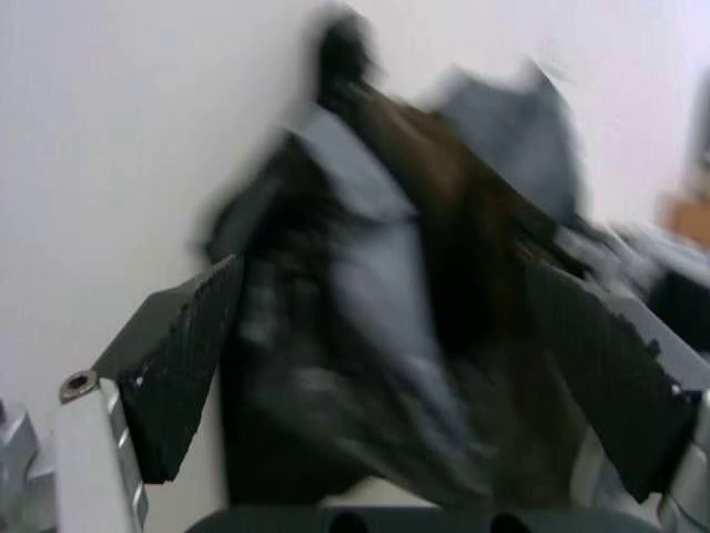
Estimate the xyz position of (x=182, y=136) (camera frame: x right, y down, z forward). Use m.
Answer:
(-0.148, -0.086, 0.311)

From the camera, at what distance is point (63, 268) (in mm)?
267

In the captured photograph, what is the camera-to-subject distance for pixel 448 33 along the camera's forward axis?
0.527 m

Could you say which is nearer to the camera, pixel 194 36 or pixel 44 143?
pixel 44 143

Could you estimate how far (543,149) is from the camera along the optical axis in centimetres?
24.7

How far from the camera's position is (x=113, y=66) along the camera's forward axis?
273 millimetres

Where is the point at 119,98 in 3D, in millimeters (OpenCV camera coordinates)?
(-182, -99, 277)

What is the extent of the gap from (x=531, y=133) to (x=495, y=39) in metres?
0.349

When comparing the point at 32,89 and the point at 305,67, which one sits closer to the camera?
the point at 32,89

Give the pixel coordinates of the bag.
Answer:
(423, 288)

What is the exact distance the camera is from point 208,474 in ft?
1.154

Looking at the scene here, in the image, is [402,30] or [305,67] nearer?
[305,67]

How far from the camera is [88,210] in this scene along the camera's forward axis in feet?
0.895

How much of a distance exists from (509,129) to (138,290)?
30.8cm

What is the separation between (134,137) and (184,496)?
0.255 m

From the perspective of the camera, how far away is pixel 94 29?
0.862ft

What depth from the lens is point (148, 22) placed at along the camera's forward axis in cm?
28.4

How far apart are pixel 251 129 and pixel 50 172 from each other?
6.29 inches
